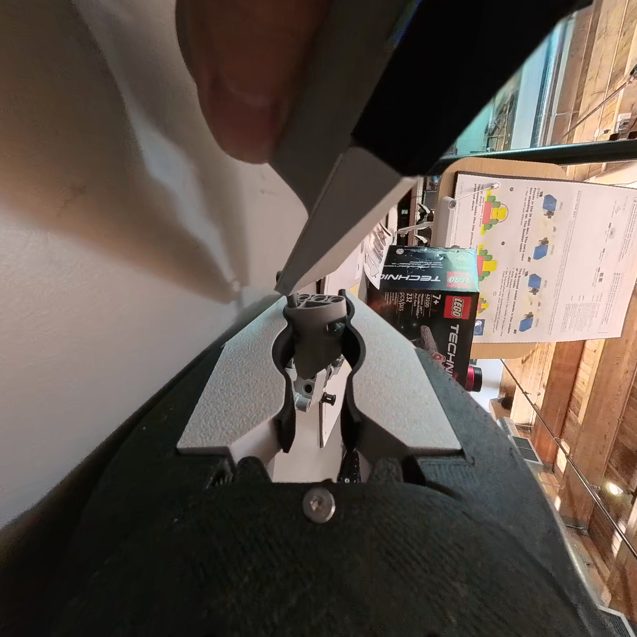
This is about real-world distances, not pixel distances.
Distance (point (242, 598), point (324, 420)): 8 inches
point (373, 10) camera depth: 2 inches
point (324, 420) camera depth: 9 inches
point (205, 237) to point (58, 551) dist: 3 inches
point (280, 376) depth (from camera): 3 inches
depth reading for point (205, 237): 4 inches
